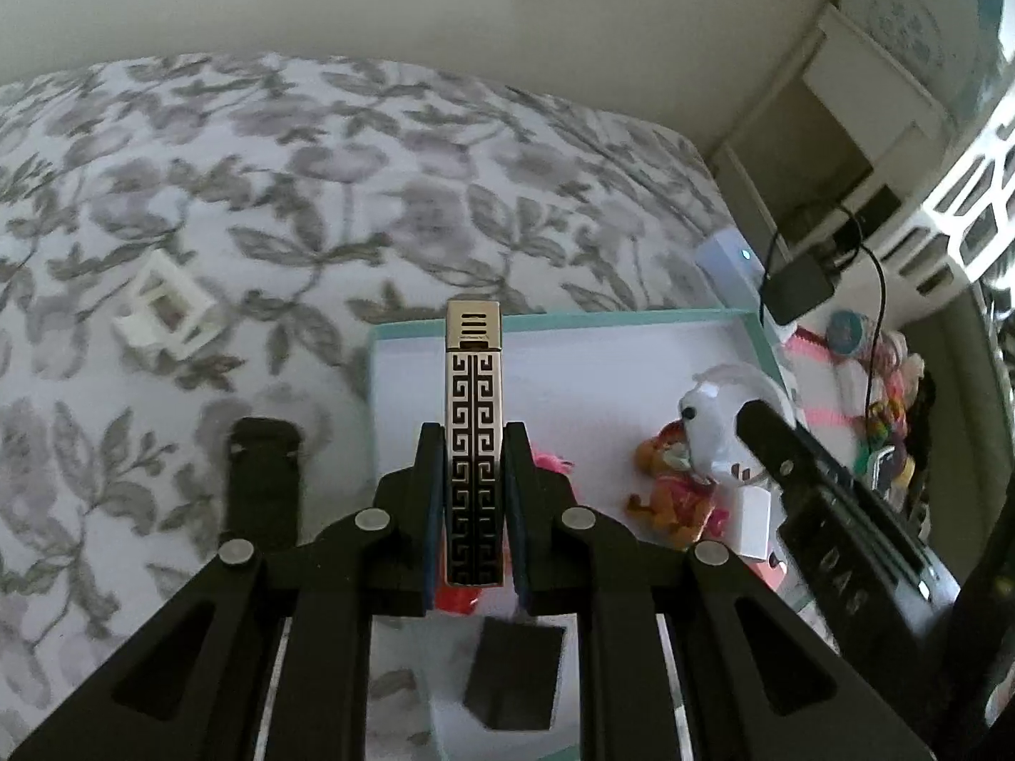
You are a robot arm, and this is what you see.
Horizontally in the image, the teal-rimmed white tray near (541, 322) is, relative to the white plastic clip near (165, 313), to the right.
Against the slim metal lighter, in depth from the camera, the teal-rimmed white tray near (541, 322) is farther.
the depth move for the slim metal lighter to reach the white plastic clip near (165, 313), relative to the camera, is farther
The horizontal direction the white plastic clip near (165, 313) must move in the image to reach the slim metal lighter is right.
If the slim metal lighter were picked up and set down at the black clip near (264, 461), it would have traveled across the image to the left.
